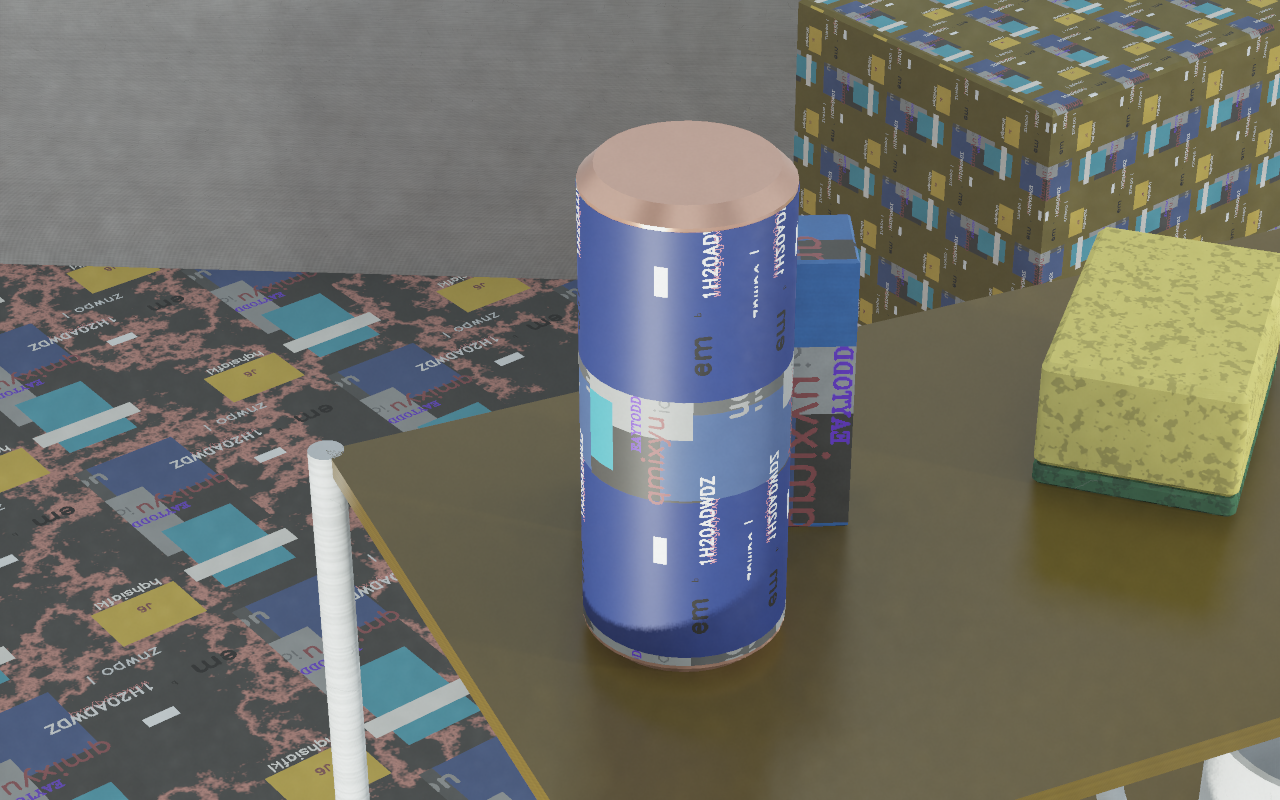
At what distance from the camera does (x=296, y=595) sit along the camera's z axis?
3.006 metres

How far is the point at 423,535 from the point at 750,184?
0.167 m

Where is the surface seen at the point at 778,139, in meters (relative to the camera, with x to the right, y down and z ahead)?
(0.185, -0.349, 3.511)

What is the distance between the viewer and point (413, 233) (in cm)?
362.0

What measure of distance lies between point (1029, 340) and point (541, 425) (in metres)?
0.158

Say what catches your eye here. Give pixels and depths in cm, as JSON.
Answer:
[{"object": "can", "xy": [685, 390], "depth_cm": 62.3}]

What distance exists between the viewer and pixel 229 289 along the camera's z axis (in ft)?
11.879

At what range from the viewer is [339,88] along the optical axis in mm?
3512

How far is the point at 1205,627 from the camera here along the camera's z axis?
0.687 m

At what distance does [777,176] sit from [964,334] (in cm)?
21.8

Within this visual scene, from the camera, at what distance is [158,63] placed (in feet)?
11.512

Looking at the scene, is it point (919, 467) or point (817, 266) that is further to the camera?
point (919, 467)

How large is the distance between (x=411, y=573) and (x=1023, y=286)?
6.079 feet

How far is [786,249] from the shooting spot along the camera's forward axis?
61.8 cm

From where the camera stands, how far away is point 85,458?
3.254m

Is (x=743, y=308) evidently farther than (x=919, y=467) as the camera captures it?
No

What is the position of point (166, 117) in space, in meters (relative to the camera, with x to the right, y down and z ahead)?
(-0.641, -0.382, 3.550)

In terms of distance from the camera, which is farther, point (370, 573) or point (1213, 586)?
point (370, 573)
